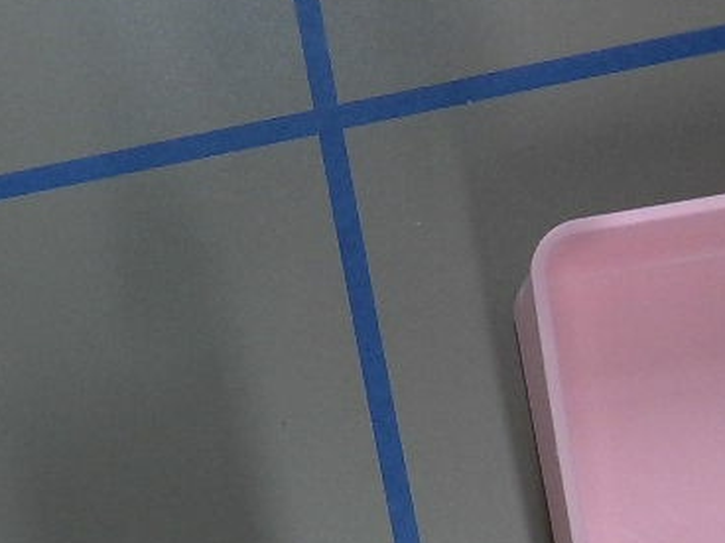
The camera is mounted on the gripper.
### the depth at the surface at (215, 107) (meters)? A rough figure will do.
Around 0.38 m.

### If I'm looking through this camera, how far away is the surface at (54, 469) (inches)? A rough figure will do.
Around 14 in.

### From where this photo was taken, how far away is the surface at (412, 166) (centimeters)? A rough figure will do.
Around 37 cm.

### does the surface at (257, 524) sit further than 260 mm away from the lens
Yes.

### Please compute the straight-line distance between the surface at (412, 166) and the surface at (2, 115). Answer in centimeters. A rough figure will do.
Around 17 cm.

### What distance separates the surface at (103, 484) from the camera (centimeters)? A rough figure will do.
Around 36 cm.

